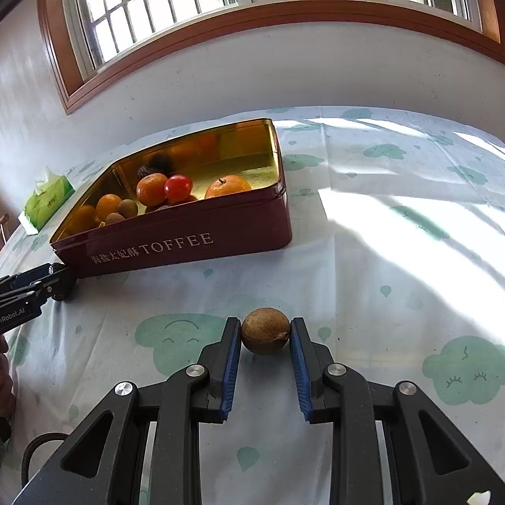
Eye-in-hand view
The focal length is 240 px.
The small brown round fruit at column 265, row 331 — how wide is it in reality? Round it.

I'd say 2 centimetres.

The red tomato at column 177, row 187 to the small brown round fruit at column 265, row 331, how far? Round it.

~18 centimetres

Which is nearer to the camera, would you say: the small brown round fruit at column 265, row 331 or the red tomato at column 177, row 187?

The small brown round fruit is closer.

